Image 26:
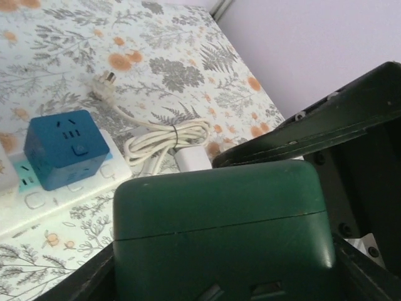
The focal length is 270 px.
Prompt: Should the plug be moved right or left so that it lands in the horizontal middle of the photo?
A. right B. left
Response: A

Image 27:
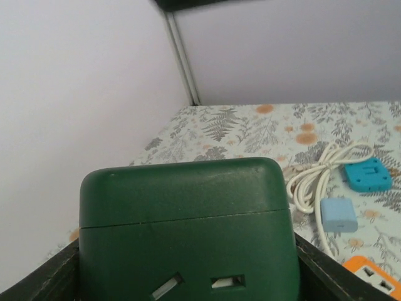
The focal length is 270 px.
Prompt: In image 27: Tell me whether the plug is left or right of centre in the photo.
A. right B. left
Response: A

